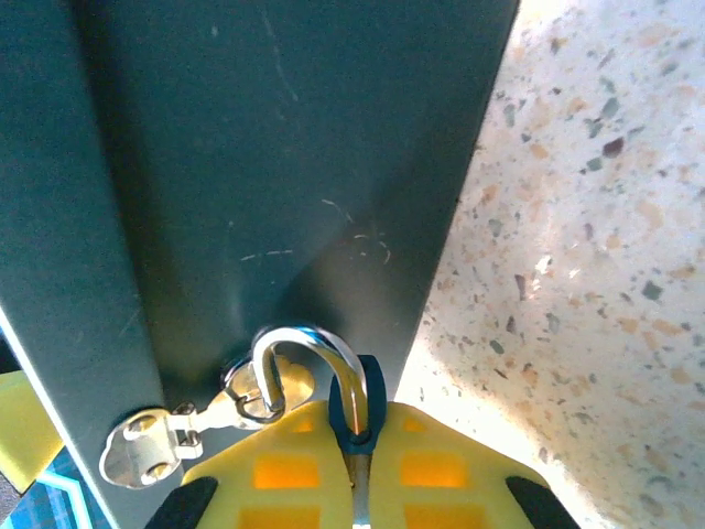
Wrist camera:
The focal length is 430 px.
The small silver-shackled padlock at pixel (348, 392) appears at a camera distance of 0.08 meters.
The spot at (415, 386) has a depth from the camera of 0.12 meters.
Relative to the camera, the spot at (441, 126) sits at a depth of 0.07 meters.
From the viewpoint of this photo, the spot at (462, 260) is 0.09 meters away.
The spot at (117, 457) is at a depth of 0.07 meters.
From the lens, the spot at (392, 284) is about 0.09 meters away.
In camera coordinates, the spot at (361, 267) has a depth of 0.08 meters.
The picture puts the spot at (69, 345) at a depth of 0.06 meters.
